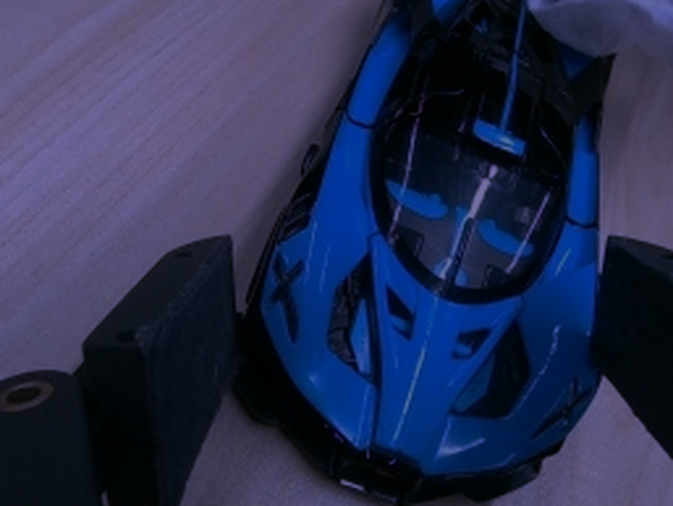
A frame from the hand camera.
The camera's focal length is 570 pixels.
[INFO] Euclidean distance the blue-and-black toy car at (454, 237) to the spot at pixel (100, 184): 3.0 inches
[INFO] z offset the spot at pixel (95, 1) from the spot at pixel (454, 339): 1.9 inches
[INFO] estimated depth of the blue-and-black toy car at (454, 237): 4.3 inches
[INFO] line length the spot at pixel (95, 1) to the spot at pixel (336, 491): 5.3 inches
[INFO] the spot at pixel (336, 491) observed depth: 4.1 inches
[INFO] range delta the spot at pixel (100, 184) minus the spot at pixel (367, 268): 0.8 inches
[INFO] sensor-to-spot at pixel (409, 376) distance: 3.9 inches
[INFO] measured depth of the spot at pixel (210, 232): 4.9 inches
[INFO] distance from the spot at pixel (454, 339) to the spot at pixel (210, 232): 2.3 inches
